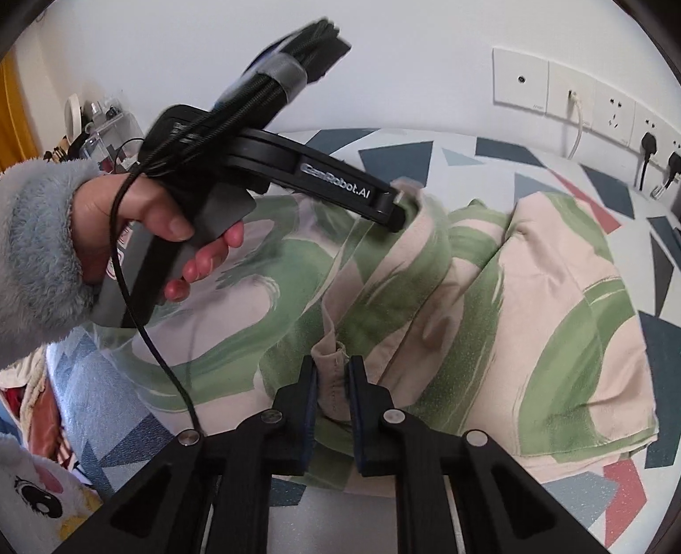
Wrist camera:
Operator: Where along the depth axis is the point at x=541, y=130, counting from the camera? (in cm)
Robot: 26.4
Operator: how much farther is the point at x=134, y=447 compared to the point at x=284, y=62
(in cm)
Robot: 4.2
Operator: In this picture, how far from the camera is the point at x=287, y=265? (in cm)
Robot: 20.4
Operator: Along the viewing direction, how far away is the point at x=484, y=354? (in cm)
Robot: 10.7
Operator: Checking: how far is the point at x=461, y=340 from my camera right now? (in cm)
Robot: 11.5
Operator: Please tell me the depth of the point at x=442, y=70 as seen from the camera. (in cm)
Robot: 27.0
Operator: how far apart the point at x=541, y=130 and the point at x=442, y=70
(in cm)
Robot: 16.1
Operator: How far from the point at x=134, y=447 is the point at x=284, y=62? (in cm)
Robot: 25.0
